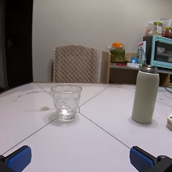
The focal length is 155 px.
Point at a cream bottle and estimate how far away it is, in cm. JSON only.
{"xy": [145, 95], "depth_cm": 39.2}
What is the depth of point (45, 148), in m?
0.316
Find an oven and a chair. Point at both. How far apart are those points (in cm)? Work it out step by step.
Oven: at (170, 56), depth ≈ 122.4 cm
Chair: at (75, 66), depth ≈ 139.1 cm
Offset in the image plane ≈ 90.4 cm
Depth offset = 139.1 − 122.4 = 16.7 cm
Straight-line distance = √(offset in the image plane² + depth offset²) = √(90.4² + 16.7²) = 91.9 cm
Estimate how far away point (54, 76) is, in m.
1.405
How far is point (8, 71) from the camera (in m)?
2.979
